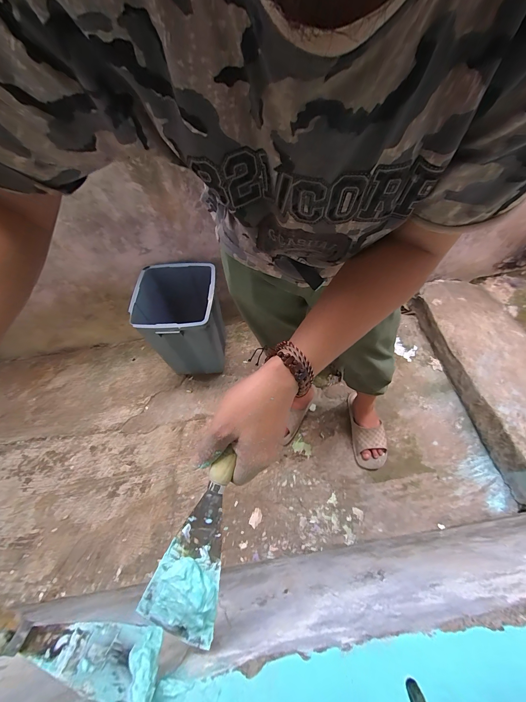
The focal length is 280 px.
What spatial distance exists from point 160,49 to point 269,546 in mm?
1038

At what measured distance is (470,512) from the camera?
2.805 ft

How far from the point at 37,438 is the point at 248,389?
122.4 cm

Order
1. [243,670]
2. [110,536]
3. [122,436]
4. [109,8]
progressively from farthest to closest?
[122,436] > [110,536] > [243,670] > [109,8]

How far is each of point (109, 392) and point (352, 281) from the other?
116.7 centimetres

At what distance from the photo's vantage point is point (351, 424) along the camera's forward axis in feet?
3.234

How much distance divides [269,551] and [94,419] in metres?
0.812

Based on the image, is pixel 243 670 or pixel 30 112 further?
pixel 243 670

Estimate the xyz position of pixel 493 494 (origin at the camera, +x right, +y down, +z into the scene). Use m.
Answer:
(0.717, 0.444, 0.864)

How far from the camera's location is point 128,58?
16.7cm

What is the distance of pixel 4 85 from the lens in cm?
17.2

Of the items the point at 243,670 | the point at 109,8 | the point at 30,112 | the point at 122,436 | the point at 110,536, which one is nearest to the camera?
the point at 109,8

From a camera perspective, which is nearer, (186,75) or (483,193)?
(186,75)

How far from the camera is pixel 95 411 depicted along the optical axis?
44.29 inches

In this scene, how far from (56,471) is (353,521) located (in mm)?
1054

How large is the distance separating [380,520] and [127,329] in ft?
3.827

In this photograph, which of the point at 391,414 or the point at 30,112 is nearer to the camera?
the point at 30,112

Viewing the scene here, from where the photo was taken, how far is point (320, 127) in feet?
0.537

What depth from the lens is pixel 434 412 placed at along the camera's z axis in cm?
101.3

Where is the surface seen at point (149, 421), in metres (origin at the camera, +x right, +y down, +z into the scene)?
(-0.441, 0.274, 1.083)

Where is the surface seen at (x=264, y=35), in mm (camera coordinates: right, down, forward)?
(1, -159, 140)

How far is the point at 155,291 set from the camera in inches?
36.83

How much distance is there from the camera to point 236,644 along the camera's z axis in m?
0.249
